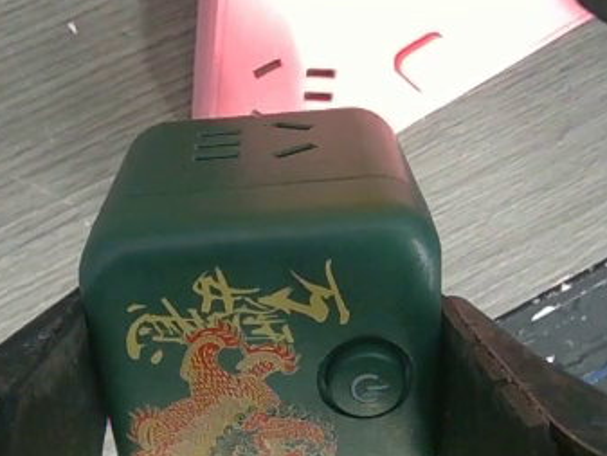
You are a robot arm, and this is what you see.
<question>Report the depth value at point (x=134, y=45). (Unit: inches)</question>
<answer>Maybe 8.4 inches.</answer>
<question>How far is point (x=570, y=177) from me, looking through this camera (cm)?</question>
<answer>Looks like 30.4 centimeters.</answer>
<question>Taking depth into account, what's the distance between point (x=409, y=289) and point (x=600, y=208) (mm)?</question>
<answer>Around 226 millimeters, point to point.</answer>
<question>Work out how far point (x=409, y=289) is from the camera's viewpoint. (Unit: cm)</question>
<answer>Roughly 11.9 centimeters from the viewpoint.</answer>
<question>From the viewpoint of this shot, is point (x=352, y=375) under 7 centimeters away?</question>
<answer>no</answer>
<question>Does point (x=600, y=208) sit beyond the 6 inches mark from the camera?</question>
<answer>yes</answer>
